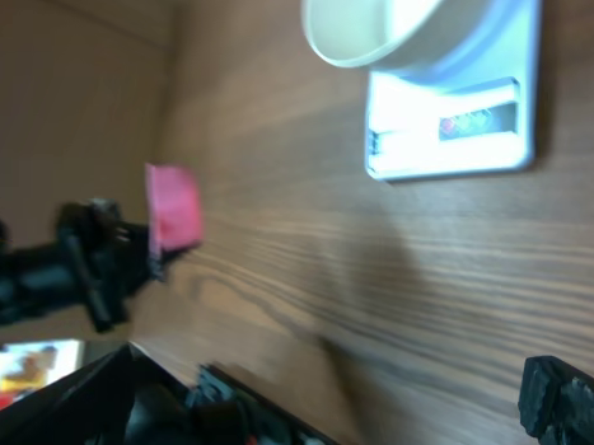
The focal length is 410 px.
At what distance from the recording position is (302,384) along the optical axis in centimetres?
45.6

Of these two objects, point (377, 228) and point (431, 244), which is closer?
point (431, 244)

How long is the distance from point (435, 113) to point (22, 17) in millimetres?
868

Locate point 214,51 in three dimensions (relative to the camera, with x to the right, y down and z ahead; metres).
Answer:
(-0.150, -0.315, 0.773)

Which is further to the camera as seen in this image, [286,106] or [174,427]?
[286,106]

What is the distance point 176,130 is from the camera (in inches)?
34.71

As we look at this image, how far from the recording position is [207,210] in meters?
0.706

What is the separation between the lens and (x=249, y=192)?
59.9cm

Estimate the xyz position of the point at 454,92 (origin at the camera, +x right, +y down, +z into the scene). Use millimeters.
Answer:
(125, -103, 315)

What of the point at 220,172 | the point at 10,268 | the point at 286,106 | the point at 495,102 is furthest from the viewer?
the point at 220,172

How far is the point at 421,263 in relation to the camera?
34.8 cm

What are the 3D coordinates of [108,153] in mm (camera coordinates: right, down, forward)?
(-401, -149, 922)

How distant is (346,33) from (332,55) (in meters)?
0.047

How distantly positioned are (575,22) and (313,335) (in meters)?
0.364

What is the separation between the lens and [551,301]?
26.0 centimetres

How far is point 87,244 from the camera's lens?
33.9cm

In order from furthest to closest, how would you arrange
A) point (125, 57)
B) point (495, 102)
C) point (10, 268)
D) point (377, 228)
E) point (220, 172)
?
point (125, 57)
point (220, 172)
point (377, 228)
point (10, 268)
point (495, 102)

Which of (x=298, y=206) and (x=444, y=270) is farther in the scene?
(x=298, y=206)

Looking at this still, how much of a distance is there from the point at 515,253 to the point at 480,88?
0.413ft

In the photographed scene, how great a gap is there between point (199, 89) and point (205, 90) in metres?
0.031

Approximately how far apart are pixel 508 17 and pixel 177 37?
0.833m

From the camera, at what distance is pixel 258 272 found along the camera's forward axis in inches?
21.79

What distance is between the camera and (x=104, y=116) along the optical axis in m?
0.916
